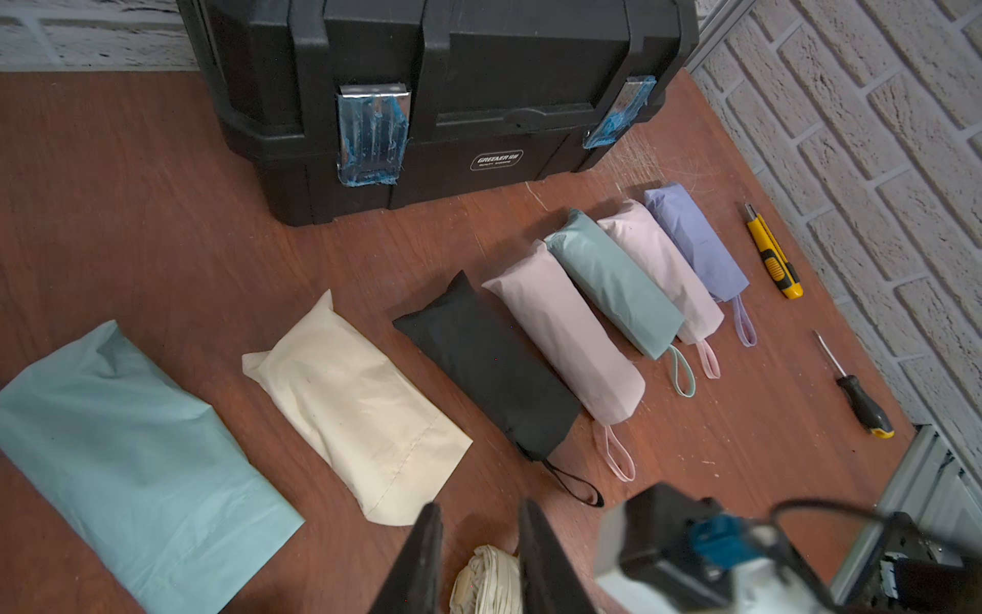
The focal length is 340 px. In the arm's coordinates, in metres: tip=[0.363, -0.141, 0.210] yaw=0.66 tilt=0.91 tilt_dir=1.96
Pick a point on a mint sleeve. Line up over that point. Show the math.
Mint sleeve: pixel (133, 441)
Going straight down, the gripper lands at: (402, 487)
Error right in the picture: about -0.164 m
Error up in the picture: about 0.026 m
Picture right, in the arm's axes = (cos(yaw), sin(yaw)) = (cos(0.66), sin(0.66)) = (0.790, 0.613)
Picture up, in the arm's axes = (-sin(yaw), cos(yaw)) = (-0.613, 0.790)
Move = error right * picture right + error up * picture up = -0.164 * (0.790, 0.613) + 0.026 * (-0.613, 0.790) = (-0.145, -0.080) m
Goal = tip + move = (0.363, -0.141) + (-0.145, -0.080) = (0.218, -0.221) m
Distance to move = sqrt((-0.145)^2 + (-0.080)^2) = 0.166 m
Lined up before the move (within 0.02 m)? 0.166 >= 0.02, so no
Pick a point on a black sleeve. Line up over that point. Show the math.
Black sleeve: pixel (489, 366)
Going straight down, the gripper lands at: (402, 487)
Error right in the picture: about 0.064 m
Error up in the picture: about 0.087 m
Picture right, in the arm's axes = (cos(yaw), sin(yaw)) = (cos(0.66), sin(0.66)) = (0.790, 0.613)
Picture up, in the arm's axes = (-sin(yaw), cos(yaw)) = (-0.613, 0.790)
Move = error right * picture right + error up * picture up = 0.064 * (0.790, 0.613) + 0.087 * (-0.613, 0.790) = (-0.003, 0.108) m
Goal = tip + move = (0.363, -0.141) + (-0.003, 0.108) = (0.360, -0.033) m
Distance to move = sqrt((-0.003)^2 + 0.108^2) = 0.108 m
Lined up before the move (within 0.02 m)? 0.108 >= 0.02, so no
